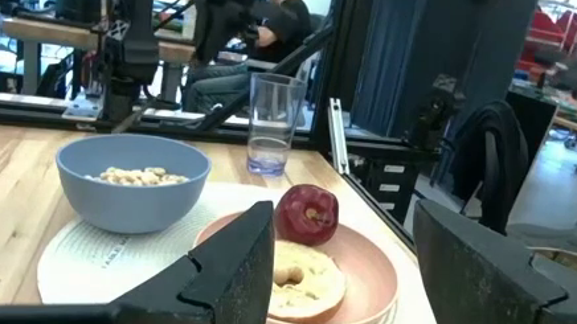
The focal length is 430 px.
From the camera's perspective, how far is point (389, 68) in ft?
11.914

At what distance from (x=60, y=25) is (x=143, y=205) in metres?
1.800

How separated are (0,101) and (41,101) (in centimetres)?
6.1

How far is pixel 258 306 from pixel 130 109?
2.242 ft

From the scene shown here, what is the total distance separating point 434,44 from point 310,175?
119.19 inches

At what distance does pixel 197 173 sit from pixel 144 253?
11.1cm

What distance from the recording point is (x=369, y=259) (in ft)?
1.433

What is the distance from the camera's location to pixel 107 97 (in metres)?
0.699

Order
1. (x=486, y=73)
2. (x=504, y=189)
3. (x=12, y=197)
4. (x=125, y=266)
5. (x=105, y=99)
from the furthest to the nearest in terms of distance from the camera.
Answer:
(x=486, y=73) > (x=504, y=189) > (x=105, y=99) > (x=12, y=197) > (x=125, y=266)

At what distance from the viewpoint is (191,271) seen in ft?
0.227

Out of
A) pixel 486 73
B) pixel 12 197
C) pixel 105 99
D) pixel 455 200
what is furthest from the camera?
pixel 486 73

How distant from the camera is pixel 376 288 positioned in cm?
39.8

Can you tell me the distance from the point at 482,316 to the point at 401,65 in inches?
145.57

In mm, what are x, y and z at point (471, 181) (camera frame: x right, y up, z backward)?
(573, -62, -1319)

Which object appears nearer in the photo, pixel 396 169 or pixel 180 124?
pixel 180 124

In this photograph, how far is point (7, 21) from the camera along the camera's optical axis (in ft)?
5.685

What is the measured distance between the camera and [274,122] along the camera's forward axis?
634 mm

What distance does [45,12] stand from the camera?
2055 mm

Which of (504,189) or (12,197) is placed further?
(504,189)

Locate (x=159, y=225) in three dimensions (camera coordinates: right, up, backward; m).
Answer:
(-0.125, -0.061, -0.422)

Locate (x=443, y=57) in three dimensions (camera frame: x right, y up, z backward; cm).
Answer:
(122.7, 82.6, -330.4)

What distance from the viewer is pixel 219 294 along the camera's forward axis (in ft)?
0.205

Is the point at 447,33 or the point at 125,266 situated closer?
the point at 125,266
